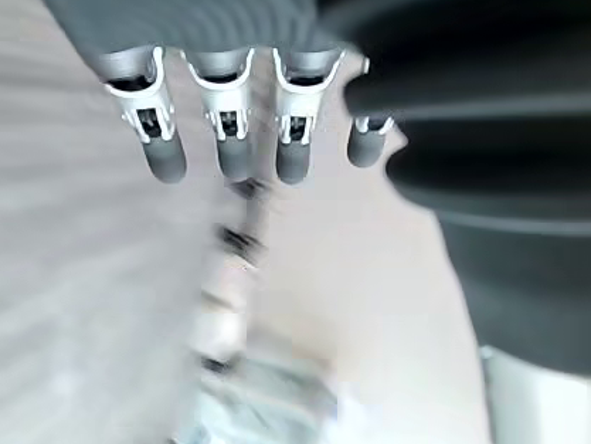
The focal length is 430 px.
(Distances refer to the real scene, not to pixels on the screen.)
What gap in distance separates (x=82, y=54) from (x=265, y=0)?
0.164 ft

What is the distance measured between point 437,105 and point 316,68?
66mm

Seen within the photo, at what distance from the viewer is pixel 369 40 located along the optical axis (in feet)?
0.244

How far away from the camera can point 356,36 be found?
0.243ft

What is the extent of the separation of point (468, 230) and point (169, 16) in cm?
7.4

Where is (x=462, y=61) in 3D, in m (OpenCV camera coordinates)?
(0.025, -0.024, 0.066)

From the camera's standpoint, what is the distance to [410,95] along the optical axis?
0.236 ft

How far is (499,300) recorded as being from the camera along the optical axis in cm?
9.6

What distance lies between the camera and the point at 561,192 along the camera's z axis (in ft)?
0.231

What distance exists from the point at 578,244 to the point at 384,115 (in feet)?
0.135

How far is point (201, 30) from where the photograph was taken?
8.6cm

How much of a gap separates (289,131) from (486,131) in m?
0.099

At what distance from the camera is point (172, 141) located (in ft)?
0.505

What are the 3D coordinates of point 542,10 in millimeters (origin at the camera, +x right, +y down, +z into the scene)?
(33, -29, 61)

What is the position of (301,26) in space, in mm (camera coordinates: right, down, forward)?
(1, -38, 83)

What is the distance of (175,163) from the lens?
165mm

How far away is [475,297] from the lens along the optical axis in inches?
3.98

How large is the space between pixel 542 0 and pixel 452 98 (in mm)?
16
